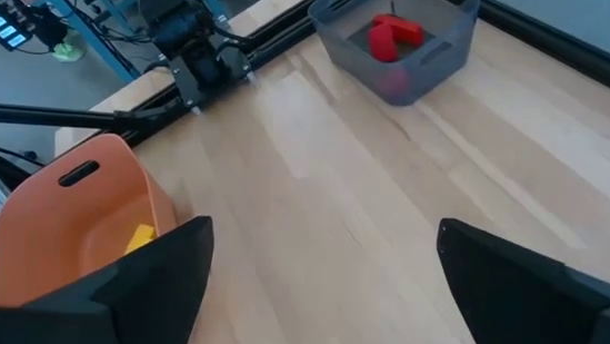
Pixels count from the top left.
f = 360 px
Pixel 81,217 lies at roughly 48.0cm from the camera.
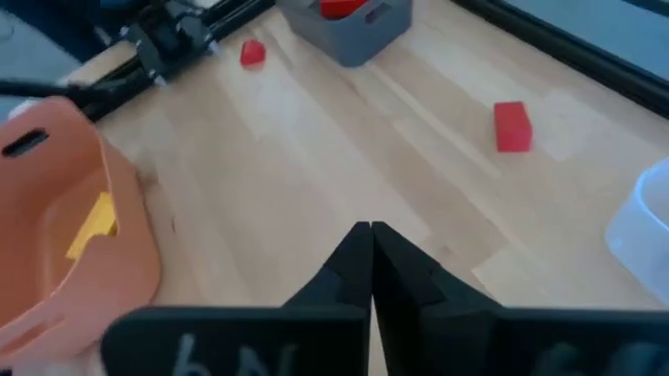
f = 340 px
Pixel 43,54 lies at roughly 221.5cm from the camera.
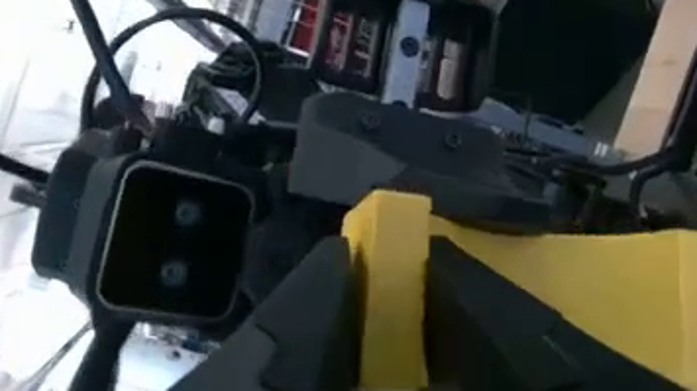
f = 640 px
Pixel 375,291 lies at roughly 9.2cm from the camera.
